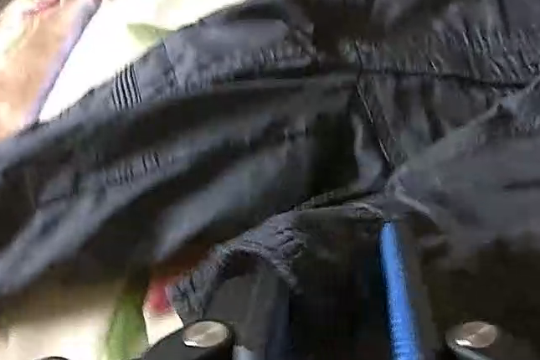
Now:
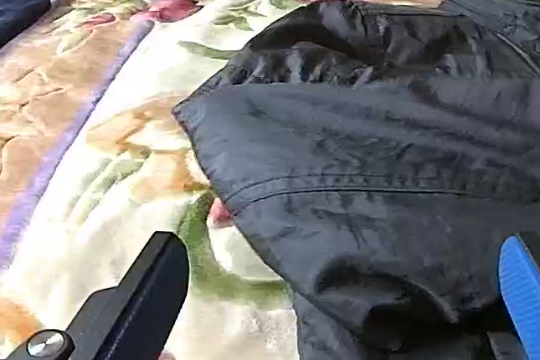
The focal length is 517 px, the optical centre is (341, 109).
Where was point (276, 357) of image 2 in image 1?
out of view
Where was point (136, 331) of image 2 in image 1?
on the gripper
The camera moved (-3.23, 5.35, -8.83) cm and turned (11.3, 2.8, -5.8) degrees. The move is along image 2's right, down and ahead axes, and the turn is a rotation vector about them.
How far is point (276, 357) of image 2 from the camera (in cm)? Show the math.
In image 1: out of view, so can't triangulate
Depth by eye ≈ 19.3 cm
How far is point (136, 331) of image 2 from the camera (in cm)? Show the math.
In image 1: it moves with the camera, so can't triangulate
Depth by eye ≈ 8.1 cm
